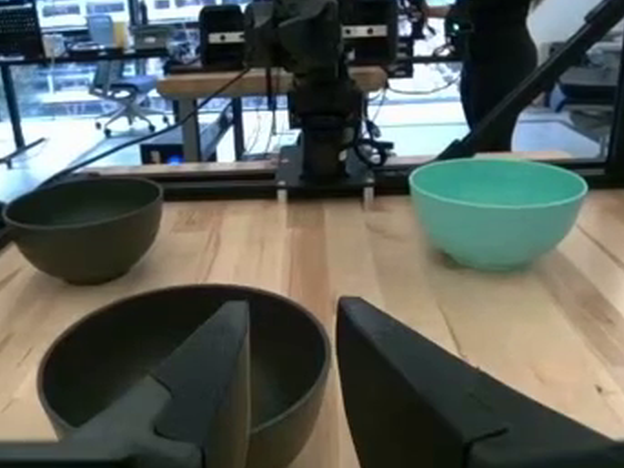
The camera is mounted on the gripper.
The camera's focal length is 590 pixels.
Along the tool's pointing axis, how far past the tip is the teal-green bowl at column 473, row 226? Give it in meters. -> 0.372 meters.
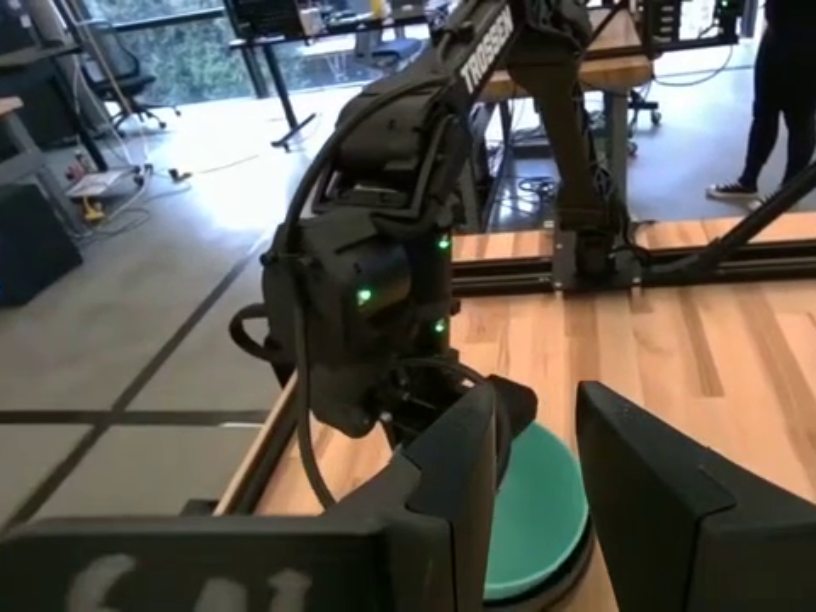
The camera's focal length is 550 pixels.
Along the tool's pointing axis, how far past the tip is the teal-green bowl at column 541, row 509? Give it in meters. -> 0.259 meters.
